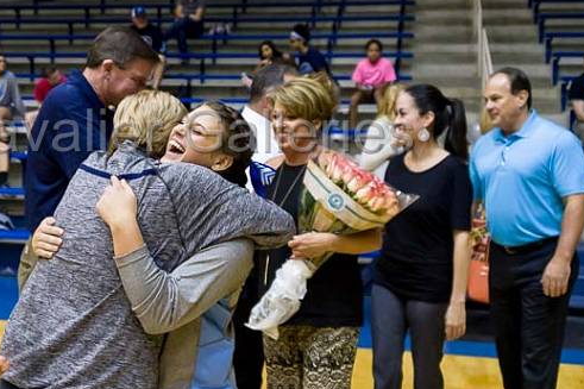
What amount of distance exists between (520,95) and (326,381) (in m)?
1.77

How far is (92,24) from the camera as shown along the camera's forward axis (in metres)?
14.2

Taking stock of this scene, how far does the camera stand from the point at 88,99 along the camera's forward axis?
310cm

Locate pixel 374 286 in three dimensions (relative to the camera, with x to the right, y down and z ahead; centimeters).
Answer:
(33, 38, 397)

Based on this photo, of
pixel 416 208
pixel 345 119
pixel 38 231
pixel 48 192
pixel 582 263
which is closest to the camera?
pixel 38 231

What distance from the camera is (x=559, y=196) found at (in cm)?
423

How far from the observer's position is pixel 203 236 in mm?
2152

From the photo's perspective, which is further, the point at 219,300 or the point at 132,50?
the point at 132,50

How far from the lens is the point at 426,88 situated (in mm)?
3876

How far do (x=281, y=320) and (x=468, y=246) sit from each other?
4.34 ft

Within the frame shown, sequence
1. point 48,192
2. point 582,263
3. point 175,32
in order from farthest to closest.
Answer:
point 175,32
point 582,263
point 48,192

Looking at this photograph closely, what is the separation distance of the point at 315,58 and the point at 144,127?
8.36m

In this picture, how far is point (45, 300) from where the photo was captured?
2067 millimetres

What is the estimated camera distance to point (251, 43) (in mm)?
13319

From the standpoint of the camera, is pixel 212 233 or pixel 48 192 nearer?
pixel 212 233

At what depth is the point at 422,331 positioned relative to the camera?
12.8 ft

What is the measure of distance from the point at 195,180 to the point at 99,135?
1046 mm

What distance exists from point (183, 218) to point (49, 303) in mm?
357

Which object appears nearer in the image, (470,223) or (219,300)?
(219,300)

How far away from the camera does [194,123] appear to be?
7.71 feet

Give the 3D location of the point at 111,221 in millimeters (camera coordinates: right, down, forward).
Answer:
(-392, 60, 2009)

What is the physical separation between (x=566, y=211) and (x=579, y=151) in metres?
0.27

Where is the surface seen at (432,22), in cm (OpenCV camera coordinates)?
(211, -262, 1438)
